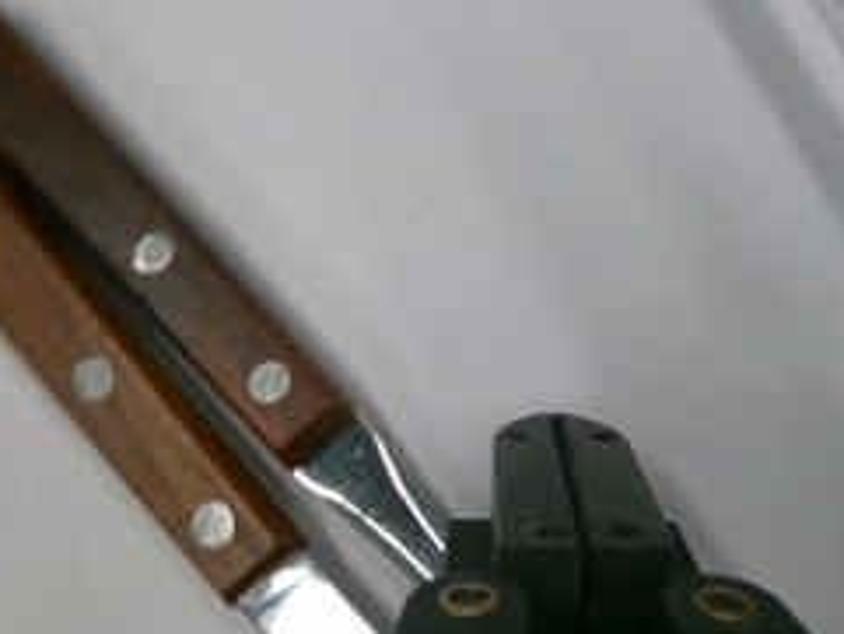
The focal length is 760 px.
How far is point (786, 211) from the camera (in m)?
0.121
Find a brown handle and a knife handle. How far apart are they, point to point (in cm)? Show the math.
Brown handle: at (8, 96), depth ≈ 12.3 cm
Knife handle: at (204, 499), depth ≈ 11.0 cm
Difference across the image ≈ 7.4 cm
Depth difference = 12.3 − 11.0 = 1.3 cm
Total distance = √(difference across the image² + depth difference²) = √(7.4² + 1.3²) = 7.5 cm
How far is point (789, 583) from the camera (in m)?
0.109
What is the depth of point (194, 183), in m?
0.123
